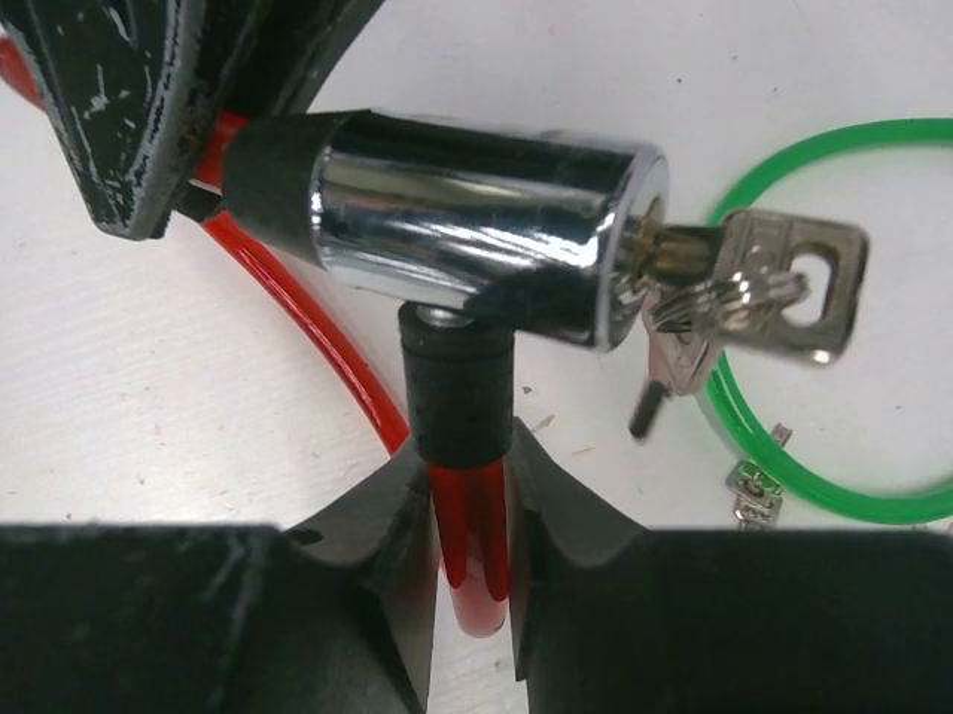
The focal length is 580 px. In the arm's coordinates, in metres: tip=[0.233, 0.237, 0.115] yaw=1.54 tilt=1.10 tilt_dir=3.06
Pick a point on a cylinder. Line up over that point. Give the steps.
Cylinder: pixel (504, 229)
Spot straight below the gripper: (473, 429)
Gap right in the image: about -0.004 m
Gap up in the image: about 0.014 m
Image right, in the arm's axes = (cos(yaw), sin(yaw)) = (cos(1.54), sin(1.54)) = (0.031, 1.000)
Image up, in the arm's axes = (-sin(yaw), cos(yaw)) = (-1.000, 0.031)
Move = gap right * image right + gap up * image up = -0.004 * (0.031, 1.000) + 0.014 * (-1.000, 0.031) = (-0.014, -0.004) m
New position = tip + move = (0.233, 0.237) + (-0.014, -0.004) = (0.219, 0.233) m
Distance to move = sqrt((-0.014)^2 + (-0.004)^2) = 0.015 m
Lined up to begin with (within 0.02 m)? 0.015 < 0.02, so yes
